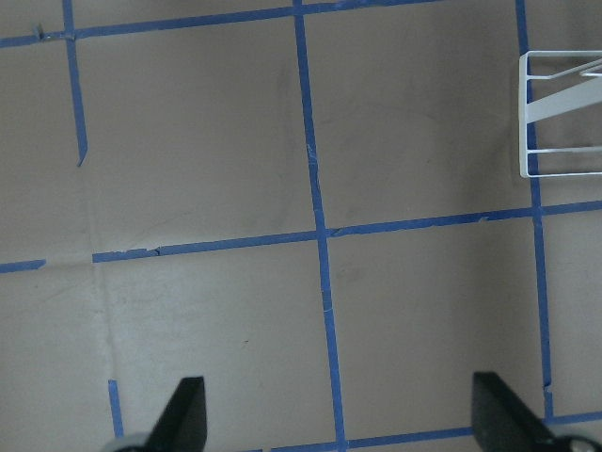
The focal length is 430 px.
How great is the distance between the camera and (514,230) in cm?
47.9

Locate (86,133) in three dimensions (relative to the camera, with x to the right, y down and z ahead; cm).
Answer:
(-23.7, -9.7, 46.7)

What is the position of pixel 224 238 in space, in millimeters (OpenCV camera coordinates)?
(-90, 17, 475)

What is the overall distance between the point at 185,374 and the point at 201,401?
375mm

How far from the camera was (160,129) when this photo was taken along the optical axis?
467 millimetres

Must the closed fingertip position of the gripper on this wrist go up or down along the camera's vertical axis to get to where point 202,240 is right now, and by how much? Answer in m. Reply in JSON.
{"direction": "up", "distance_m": 0.041}

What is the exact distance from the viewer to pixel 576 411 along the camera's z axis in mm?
492

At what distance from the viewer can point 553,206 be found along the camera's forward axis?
1.567 ft

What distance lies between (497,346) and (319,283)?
21.1cm

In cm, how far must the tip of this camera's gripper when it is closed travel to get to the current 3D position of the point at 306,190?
32.8

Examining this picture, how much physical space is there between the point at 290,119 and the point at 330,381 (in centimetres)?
29.3

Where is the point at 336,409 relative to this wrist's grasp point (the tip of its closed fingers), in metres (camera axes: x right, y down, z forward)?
(0.023, 0.149, 0.329)

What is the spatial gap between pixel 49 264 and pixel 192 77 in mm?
256

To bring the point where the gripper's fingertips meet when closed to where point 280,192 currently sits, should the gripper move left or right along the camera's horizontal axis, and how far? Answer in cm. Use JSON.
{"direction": "left", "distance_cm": 3.9}

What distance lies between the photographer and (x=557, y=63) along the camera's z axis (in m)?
0.467

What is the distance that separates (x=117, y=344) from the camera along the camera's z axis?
0.481 m

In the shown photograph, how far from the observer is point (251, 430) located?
489 mm

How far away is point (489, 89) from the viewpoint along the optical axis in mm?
469

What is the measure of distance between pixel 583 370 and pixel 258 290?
1.241ft

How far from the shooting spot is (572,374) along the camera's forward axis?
0.489m

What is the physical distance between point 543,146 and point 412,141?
0.469 ft

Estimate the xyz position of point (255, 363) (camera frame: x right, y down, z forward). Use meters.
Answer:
(-0.057, 0.155, 0.484)
